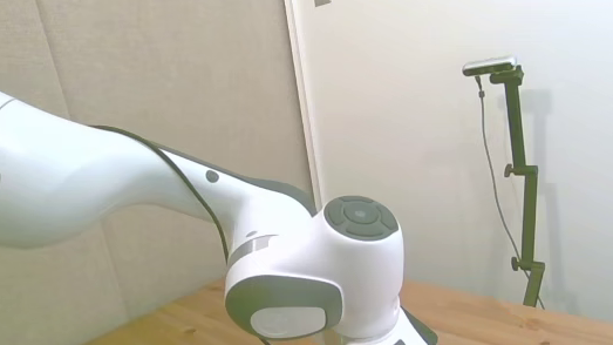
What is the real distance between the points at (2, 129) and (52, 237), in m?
0.085
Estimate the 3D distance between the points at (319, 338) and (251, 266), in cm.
21.8
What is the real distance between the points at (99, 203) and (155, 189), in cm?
8.5
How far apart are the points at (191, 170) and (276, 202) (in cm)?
9.2
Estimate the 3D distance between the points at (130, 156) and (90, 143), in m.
0.040
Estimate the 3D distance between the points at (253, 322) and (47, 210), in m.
0.192
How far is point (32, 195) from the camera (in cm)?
32.3
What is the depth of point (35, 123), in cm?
33.7
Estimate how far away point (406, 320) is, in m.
0.504
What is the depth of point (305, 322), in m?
0.428
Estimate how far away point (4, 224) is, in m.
0.324
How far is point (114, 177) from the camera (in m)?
0.379
